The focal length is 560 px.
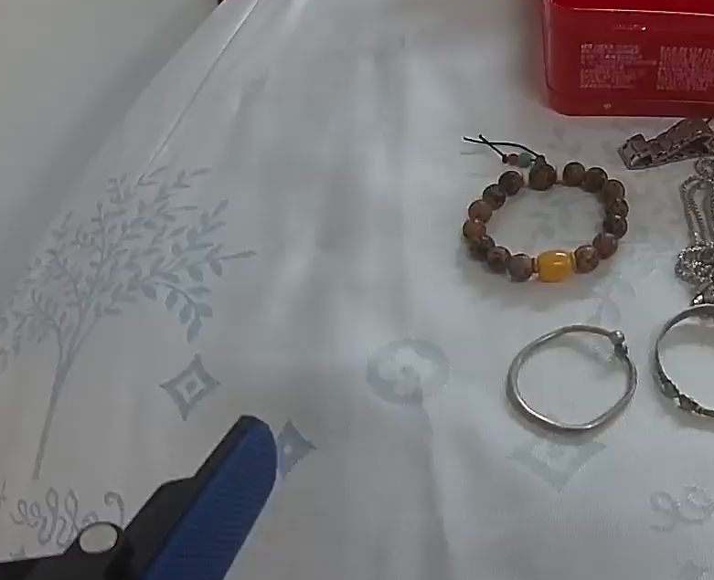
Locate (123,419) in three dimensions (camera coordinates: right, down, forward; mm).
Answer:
(-116, 61, 251)

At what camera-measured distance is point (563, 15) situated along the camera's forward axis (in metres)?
0.249

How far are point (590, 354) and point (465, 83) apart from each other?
0.212 m

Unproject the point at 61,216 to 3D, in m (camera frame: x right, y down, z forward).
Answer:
(-0.229, -0.051, 0.383)

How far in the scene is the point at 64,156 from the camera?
1042 millimetres

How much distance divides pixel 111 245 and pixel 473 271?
23.1 cm

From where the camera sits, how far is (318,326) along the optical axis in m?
0.253

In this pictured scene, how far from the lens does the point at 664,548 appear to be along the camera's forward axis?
5.94 inches

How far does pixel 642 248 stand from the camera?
0.746ft

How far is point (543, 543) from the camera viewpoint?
0.167 m

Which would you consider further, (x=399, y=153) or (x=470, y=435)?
(x=399, y=153)

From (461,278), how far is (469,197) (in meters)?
0.051

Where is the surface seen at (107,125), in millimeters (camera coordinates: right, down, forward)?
(-587, -353, 1154)

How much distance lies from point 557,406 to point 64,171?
1141 millimetres

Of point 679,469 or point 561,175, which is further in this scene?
point 561,175

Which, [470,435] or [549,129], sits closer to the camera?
[470,435]

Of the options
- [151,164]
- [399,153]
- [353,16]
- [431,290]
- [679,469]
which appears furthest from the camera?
[353,16]

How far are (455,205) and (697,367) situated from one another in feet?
0.461

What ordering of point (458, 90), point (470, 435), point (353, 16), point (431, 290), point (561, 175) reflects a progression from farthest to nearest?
1. point (353, 16)
2. point (458, 90)
3. point (561, 175)
4. point (431, 290)
5. point (470, 435)

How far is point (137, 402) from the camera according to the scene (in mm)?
256

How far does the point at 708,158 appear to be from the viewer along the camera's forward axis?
24.7cm

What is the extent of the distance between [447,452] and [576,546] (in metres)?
0.058

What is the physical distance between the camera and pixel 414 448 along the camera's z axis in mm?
204
